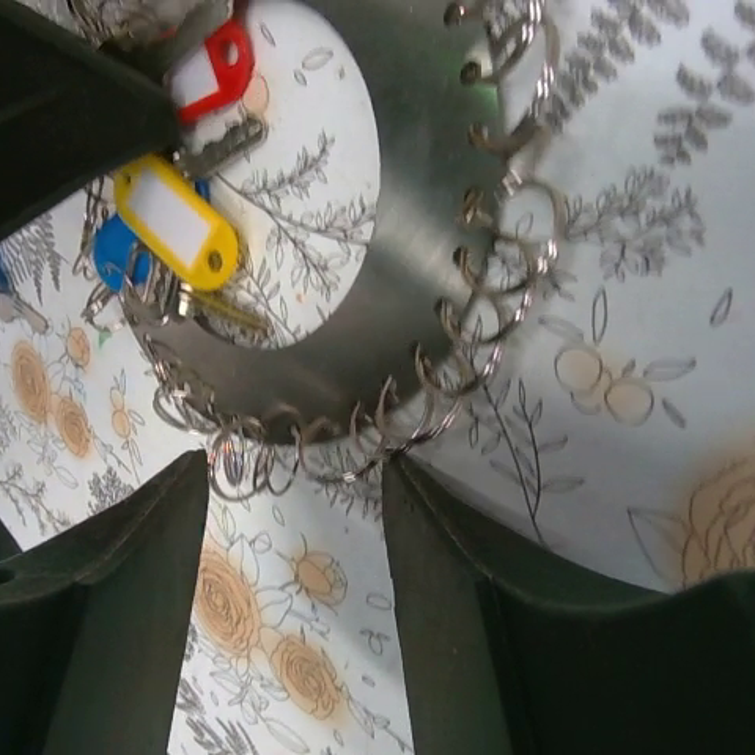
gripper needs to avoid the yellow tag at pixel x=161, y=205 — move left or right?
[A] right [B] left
[A] right
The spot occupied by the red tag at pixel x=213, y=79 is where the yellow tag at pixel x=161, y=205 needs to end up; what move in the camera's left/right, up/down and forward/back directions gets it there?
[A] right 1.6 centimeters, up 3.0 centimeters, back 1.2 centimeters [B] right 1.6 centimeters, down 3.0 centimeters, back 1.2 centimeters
[A] right 1.6 centimeters, up 3.0 centimeters, back 1.2 centimeters
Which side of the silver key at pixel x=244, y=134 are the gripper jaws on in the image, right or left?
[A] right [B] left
[A] right
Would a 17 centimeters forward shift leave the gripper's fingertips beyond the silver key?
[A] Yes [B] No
[A] Yes
